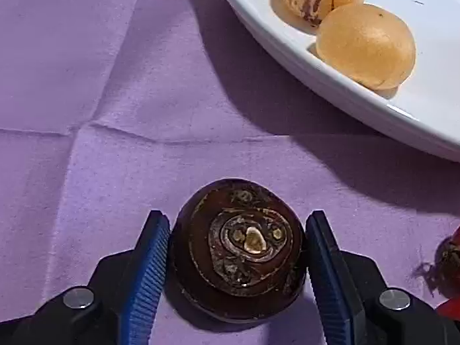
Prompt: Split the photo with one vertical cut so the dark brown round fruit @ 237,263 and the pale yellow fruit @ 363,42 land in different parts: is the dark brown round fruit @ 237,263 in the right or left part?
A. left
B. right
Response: A.

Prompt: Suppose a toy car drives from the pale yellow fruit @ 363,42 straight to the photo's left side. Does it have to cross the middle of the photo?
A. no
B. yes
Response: B.

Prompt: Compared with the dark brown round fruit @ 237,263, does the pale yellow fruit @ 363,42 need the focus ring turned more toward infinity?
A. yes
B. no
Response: A.

